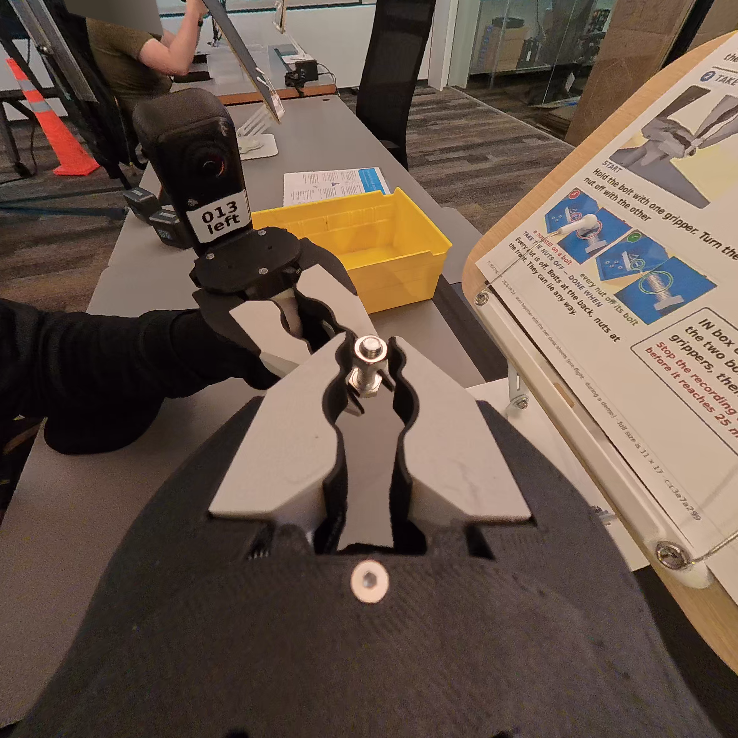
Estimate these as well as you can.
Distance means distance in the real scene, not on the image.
| distance from the point at (588, 433) to the point at (684, 568) | 0.068 m |
| farther of the point at (677, 69) and the point at (272, 37) | the point at (272, 37) |
| est. distance the point at (338, 74) to the point at (557, 62) | 2.613 m |
| extra depth of the point at (338, 74) over the point at (588, 433) | 3.748 m |
